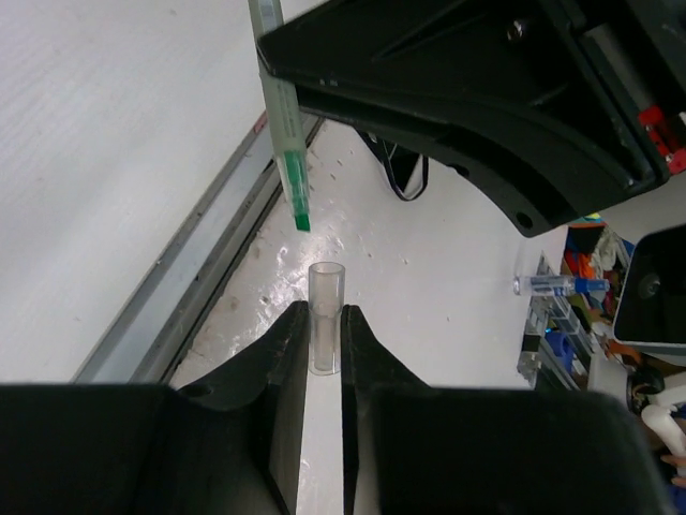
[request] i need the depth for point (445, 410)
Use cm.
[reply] Maybe 3.3 cm.
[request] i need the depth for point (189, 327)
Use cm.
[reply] Maybe 30.7 cm.
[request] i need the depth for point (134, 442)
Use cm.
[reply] Maybe 3.2 cm.
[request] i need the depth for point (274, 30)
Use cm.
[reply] Maybe 13.3 cm.
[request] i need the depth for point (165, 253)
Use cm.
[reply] Maybe 28.6 cm.
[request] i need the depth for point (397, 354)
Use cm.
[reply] Maybe 45.3 cm.
